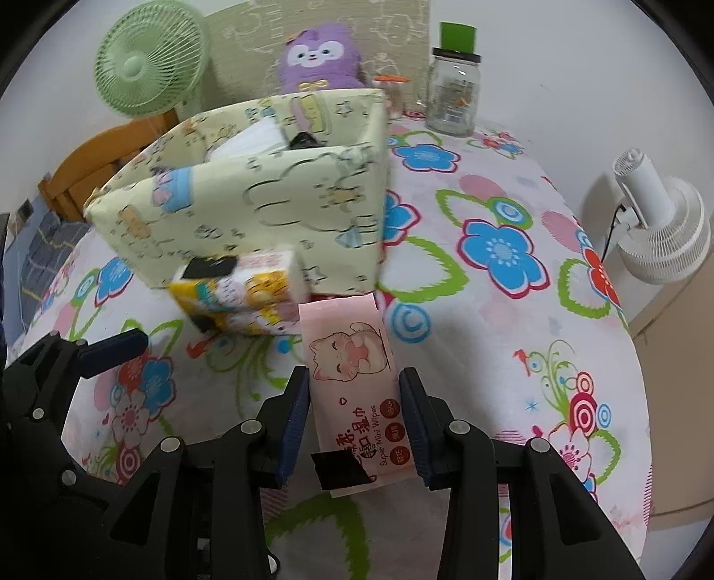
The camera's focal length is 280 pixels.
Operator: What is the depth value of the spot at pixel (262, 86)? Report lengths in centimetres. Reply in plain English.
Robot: Looking through the camera, the spot at pixel (262, 86) is about 39.9 cm away.
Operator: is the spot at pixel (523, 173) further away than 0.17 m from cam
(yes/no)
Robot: yes
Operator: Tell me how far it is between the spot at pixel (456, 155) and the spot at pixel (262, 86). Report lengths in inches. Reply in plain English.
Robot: The distance of the spot at pixel (456, 155) from the spot at pixel (262, 86) is about 16.4 in.
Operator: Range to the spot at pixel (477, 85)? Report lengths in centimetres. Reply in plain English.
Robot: The z-distance from the camera to the spot at pixel (477, 85) is 26.9 cm.
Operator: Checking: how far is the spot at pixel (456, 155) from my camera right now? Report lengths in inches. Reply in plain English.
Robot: The distance between the lens and the spot at pixel (456, 155) is 11.6 in.
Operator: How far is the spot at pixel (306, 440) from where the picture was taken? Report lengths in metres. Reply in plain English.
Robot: The spot at pixel (306, 440) lies at roughly 0.125 m from the camera.
